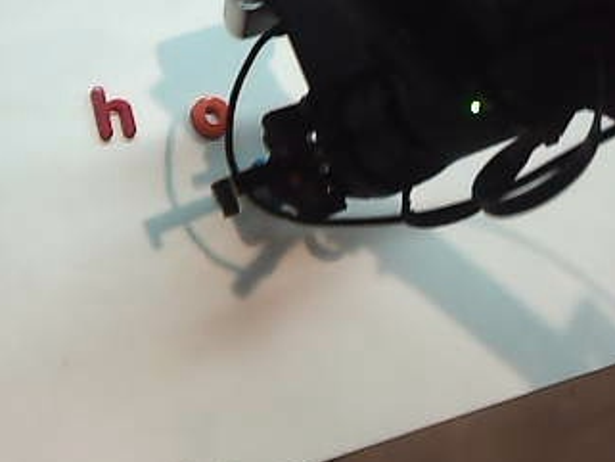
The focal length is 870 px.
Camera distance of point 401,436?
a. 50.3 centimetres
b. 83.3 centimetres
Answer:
a
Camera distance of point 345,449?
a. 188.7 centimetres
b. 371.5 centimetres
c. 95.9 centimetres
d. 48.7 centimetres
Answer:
d
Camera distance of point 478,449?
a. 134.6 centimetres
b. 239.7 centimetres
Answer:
a
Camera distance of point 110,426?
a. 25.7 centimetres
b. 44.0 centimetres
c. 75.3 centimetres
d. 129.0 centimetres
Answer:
b
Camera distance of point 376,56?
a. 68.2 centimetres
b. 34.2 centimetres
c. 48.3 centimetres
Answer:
b
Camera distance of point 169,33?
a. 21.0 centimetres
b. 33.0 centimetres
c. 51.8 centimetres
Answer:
c
